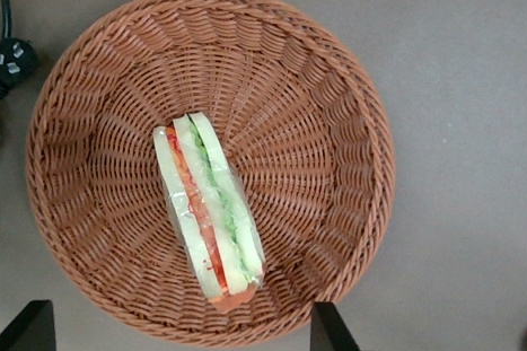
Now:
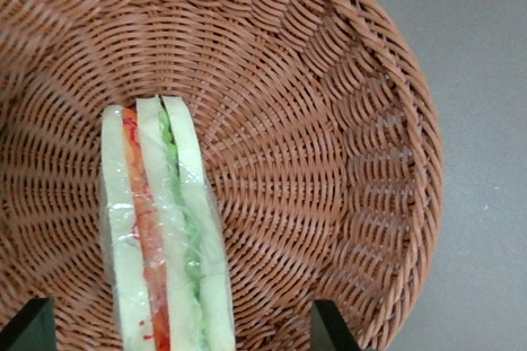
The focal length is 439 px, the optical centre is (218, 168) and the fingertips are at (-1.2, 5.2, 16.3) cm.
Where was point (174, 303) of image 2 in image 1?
[222, 247]
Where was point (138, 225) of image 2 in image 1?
[191, 204]
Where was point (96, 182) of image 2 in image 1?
[158, 179]
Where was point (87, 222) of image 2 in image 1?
[158, 207]
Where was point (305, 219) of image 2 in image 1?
[306, 176]
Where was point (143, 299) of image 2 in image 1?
[203, 247]
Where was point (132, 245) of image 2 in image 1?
[190, 217]
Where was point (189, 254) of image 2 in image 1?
[225, 216]
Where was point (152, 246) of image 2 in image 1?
[202, 215]
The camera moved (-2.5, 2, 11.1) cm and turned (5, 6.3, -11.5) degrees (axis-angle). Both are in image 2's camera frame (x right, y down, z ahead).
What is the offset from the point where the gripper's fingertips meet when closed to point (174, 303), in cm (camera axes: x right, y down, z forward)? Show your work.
In image 1: (222, 247)
Lens distortion: small
With the camera's turn undone = (222, 247) rotated by (-5, -6.3, 11.5) degrees = (153, 282)
Disparity in x = 153 - 174 = -21 px
Pixels from centre = 153 - 218 = -65 px
Depth = (focal length × move right - pixels from centre × move ahead) / disparity = (439 × (-2.5) - (-65) × 11.1) / (-21) = (-1097.5 - (-721.5)) / (-21) = -376 / (-21) = 17.9 cm
Right of the camera = (x - centre x) × depth / focal length = (174 - 218) × 17.9 / 439 = -1.8 cm
Down from the camera = (y - centre y) × depth / focal length = (303 - 168) × 17.9 / 439 = 5.5 cm
From the fingertips = (right, down, depth) - fingertips = (-1.8, 5.5, 17.9) - (-1.2, 5.2, 16.3) = (-0.6, 0.3, 1.6) cm
Between the fingers? no
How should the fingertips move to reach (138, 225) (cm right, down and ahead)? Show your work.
In image 1: (191, 204)
Lens distortion: small
With the camera's turn undone = (191, 204) rotated by (-5, -6.3, 11.5) degrees = (131, 232)
Disparity in x = 131 - 138 = -7 px, too small to triangulate
Depth ≈ 19.8 cm
Right of the camera = (x - centre x) × depth / focal length = (138 - 218) × 19.8 / 439 = -3.6 cm
Down from the camera = (y - centre y) × depth / focal length = (225 - 168) × 19.8 / 439 = 2.6 cm
From the fingertips = (right, down, depth) - fingertips = (-3.6, 2.6, 19.8) - (-1.2, 5.2, 16.3) = (-2.4, -2.6, 3.5) cm
Between the fingers? no
